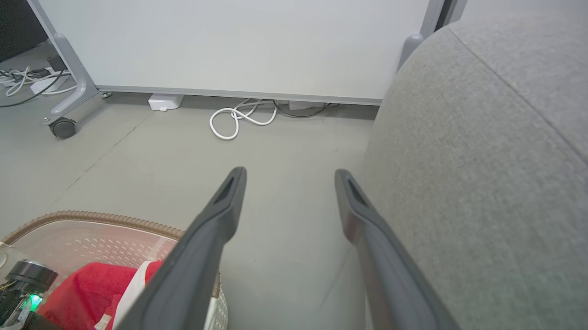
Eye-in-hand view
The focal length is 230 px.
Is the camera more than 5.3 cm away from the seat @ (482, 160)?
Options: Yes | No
Yes
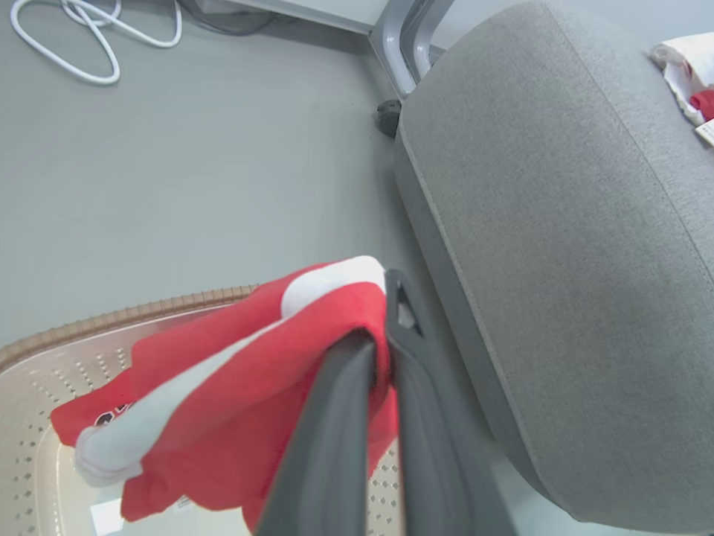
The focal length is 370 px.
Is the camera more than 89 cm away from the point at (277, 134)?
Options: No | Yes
No
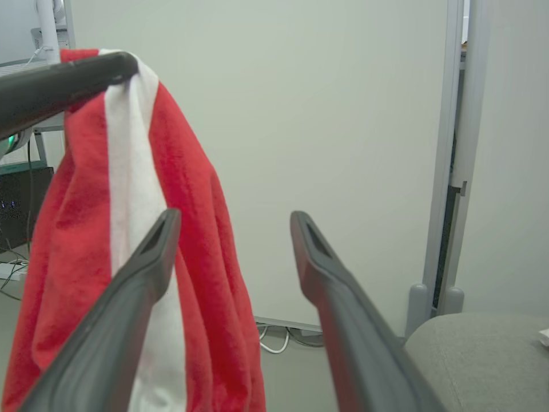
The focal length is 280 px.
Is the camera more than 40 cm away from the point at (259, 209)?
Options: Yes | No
Yes
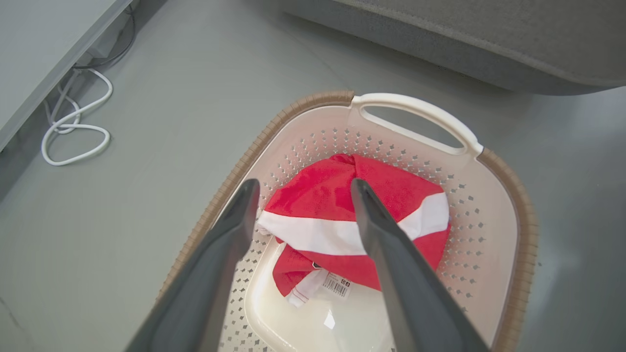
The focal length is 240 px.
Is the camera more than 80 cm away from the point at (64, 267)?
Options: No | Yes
No
